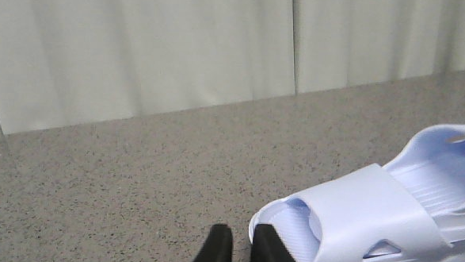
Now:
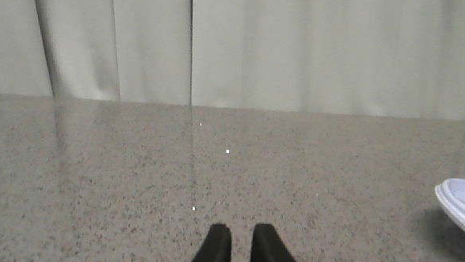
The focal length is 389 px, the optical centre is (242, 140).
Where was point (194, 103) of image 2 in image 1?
[6, 132]
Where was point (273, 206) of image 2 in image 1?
out of view
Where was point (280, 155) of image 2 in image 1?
[109, 192]
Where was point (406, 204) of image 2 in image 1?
[235, 229]
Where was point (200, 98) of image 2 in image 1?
[12, 124]
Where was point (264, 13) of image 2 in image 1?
[61, 17]
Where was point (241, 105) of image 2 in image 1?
[65, 122]
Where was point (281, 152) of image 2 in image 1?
[111, 186]
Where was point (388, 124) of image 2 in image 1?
[223, 115]
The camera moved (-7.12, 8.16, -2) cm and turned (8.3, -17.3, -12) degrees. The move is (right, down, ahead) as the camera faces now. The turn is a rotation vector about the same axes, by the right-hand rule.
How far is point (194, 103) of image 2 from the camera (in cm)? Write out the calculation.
In image 1: (6, 132)
Lens distortion: small
With the camera's turn undone = (6, 132) rotated by (-8.3, 17.3, 12) degrees = (145, 154)
Parallax in y = 154 - 103 = 51 px
Pixels from centre = 154 - 140 = 14 px
Depth = (focal length × move down - pixels from centre × move ahead) / parallax = (389 × 8.16 - 14 × (-2)) / 51 = (3174.24 - (-28)) / 51 = 3202.24 / 51 = 62.8 cm
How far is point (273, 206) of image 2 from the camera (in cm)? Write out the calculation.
In image 1: out of view, so can't triangulate
Estimated depth ≈ 33.9 cm
